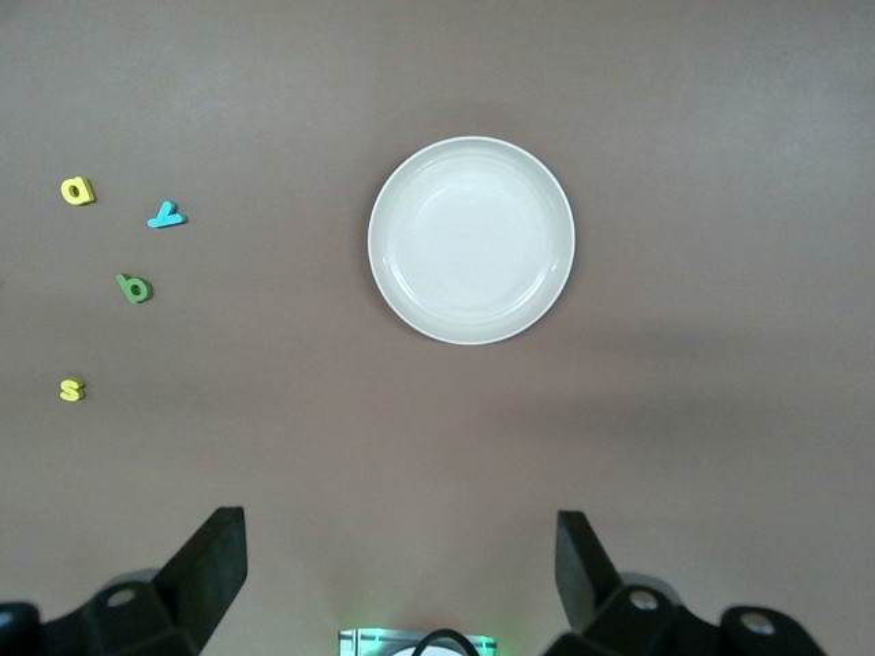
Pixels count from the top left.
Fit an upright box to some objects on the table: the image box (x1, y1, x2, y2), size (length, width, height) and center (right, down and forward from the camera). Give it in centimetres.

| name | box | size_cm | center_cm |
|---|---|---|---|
| white plate | [368, 137, 574, 344] | [19.4, 19.3, 2.0] | [3.3, -8.3, 52.1] |

